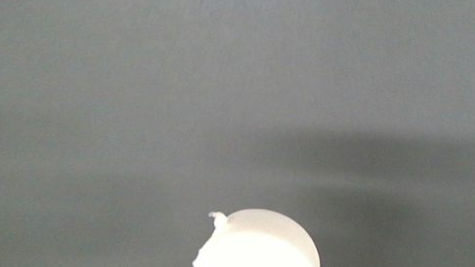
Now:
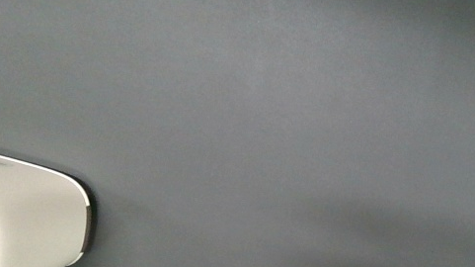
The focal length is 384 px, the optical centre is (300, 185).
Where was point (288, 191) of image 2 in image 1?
[124, 132]
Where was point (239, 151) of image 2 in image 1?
[17, 73]
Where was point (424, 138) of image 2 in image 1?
[339, 2]
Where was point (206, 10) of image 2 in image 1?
out of view
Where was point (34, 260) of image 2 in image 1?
out of view
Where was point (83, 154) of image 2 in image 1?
out of view
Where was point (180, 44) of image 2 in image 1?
out of view
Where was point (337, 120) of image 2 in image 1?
out of view
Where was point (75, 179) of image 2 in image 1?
out of view
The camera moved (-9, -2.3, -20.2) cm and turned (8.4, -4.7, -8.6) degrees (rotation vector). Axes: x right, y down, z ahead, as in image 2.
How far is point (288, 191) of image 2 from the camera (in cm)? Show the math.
In image 1: (124, 132)
Lens distortion: small
Corrected for the turn = (124, 132) rotated by (-8.4, 4.7, 8.6) degrees = (168, 167)
Disparity in x = 168 - 288 = -120 px
Pixels from centre = 168 - 300 = -132 px
Depth = (focal length × move right - pixels from centre × move ahead) / disparity = (384 × (-9) - (-132) × (-20.2)) / (-120) = (-3456 - 2666.4) / (-120) = -6122.4 / (-120) = 51.0 cm
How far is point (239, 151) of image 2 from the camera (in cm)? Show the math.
In image 1: (17, 73)
Lens distortion: small
Corrected for the turn = (17, 73) rotated by (-8.4, 4.7, 8.6) degrees = (86, 101)
Disparity in x = 86 - 239 = -153 px
Pixels from centre = 86 - 300 = -214 px
Depth = (focal length × move right - pixels from centre × move ahead) / disparity = (384 × (-9) - (-214) × (-20.2)) / (-153) = (-3456 - 4322.8) / (-153) = -7778.8 / (-153) = 50.8 cm
